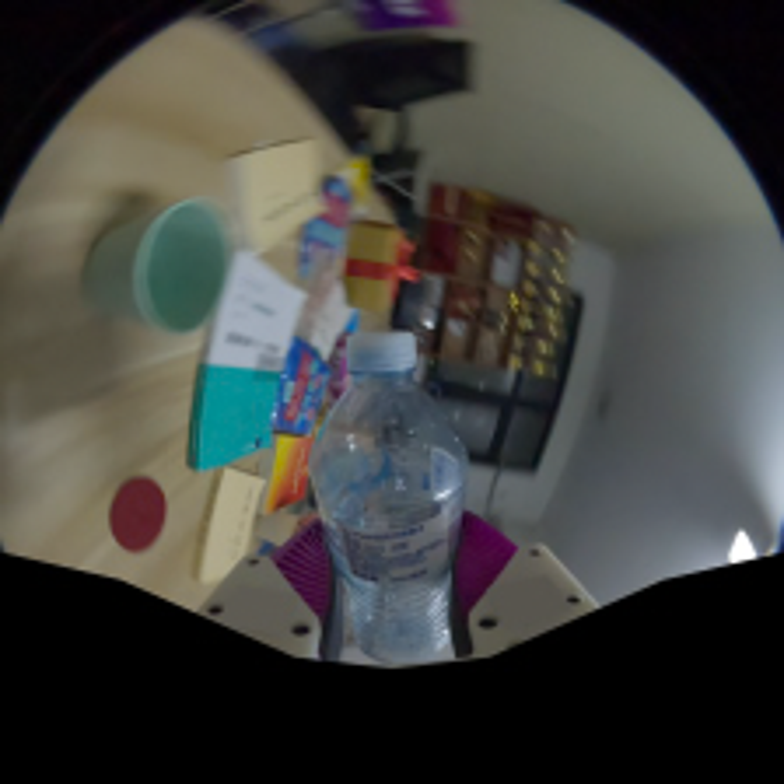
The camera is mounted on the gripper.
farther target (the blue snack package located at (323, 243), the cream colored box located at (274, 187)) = blue snack package
